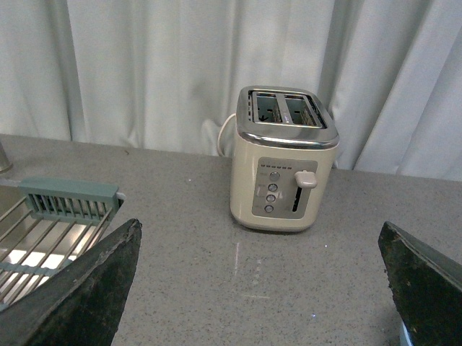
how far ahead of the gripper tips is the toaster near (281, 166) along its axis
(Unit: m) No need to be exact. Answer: 0.28 m
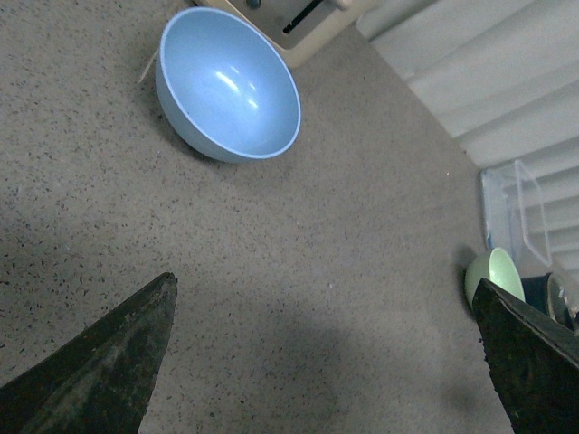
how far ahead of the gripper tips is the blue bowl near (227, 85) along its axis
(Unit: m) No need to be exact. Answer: 0.29 m
